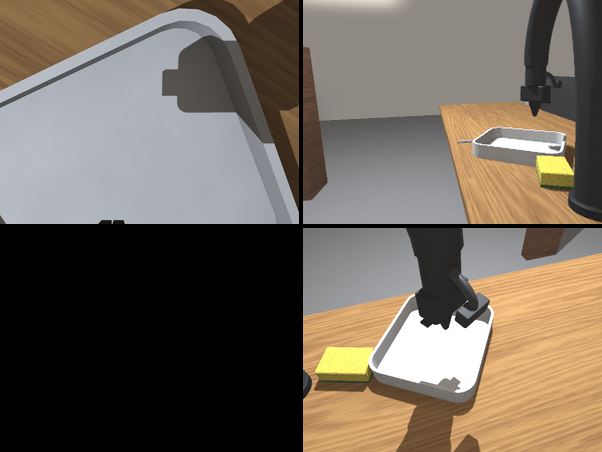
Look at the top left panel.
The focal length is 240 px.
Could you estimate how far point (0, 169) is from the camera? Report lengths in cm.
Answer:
about 21.3 centimeters
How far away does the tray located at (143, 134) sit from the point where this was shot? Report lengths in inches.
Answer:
about 8.0 inches
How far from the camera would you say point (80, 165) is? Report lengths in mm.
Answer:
about 211 millimeters
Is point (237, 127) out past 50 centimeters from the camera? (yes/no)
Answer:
no
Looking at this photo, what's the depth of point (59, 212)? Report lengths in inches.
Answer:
about 8.8 inches
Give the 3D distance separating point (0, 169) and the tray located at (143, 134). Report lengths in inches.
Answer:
about 5.2 inches
